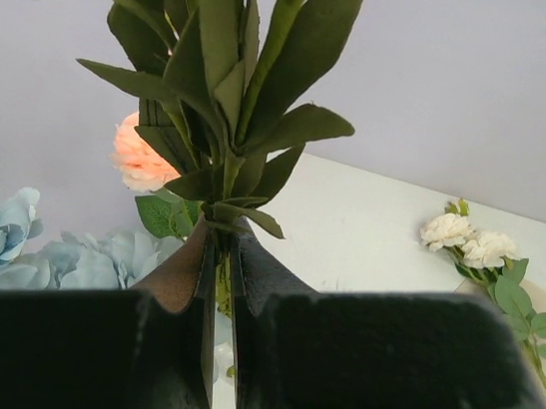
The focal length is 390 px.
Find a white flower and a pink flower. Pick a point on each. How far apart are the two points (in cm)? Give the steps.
White flower: at (449, 229), depth ≈ 55.4 cm
Pink flower: at (145, 170), depth ≈ 25.9 cm
Difference in the image plane ≈ 37.9 cm
Depth difference = 55.4 - 25.9 = 29.5 cm
Distance = √(difference in the image plane² + depth difference²) = √(37.9² + 29.5²) = 48.0 cm
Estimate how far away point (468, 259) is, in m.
0.54
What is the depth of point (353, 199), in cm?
67.0
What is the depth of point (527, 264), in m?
0.53
